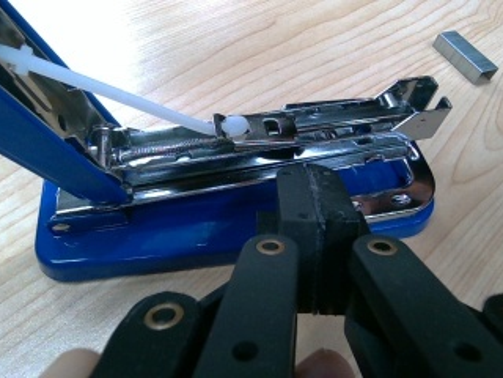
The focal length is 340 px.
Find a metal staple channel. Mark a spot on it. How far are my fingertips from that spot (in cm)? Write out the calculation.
Where the fingertips would meet: at (300, 195), depth ≈ 11.2 cm
Metal staple channel: at (475, 66), depth ≈ 18.0 cm
Ahead = object depth - fingertip depth = 18.0 - 11.2 = 6.8 cm
Right of the fingertips ≈ 9.9 cm
Down from the fingertips ≈ -6.7 cm
Distance = √(ahead² + right² + down²) = √(6.8² + 9.9² + (-6.7)²) = 13.8 cm
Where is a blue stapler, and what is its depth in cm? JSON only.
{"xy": [156, 196], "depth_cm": 10.0}
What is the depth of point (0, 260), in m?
0.106
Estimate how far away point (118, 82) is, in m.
0.155
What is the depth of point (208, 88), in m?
0.159
